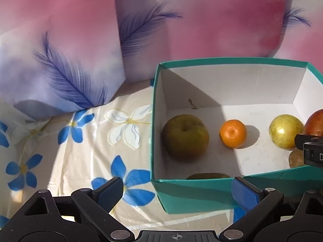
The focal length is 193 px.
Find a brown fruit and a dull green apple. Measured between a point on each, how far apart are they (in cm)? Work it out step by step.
Brown fruit: at (295, 159), depth ≈ 25.2 cm
Dull green apple: at (184, 138), depth ≈ 25.8 cm
Difference in the image plane ≈ 17.5 cm
Depth difference = 25.8 - 25.2 = 0.6 cm
Straight-line distance = sqrt(difference in the image plane^2 + depth difference^2) = sqrt(17.5^2 + 0.6^2) = 17.5 cm
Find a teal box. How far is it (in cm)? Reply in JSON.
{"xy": [196, 194], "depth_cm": 18.2}
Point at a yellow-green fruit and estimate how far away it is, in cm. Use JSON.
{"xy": [286, 131], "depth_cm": 26.0}
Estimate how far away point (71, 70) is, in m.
0.331
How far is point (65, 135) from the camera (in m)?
0.354
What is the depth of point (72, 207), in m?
0.080
